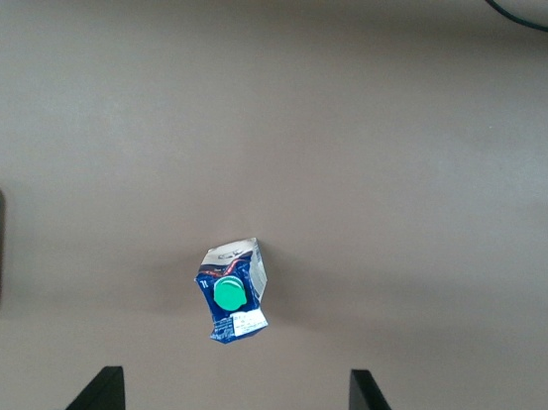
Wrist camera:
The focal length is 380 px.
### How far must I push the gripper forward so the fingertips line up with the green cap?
approx. 22.4 cm

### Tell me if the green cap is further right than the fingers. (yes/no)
no

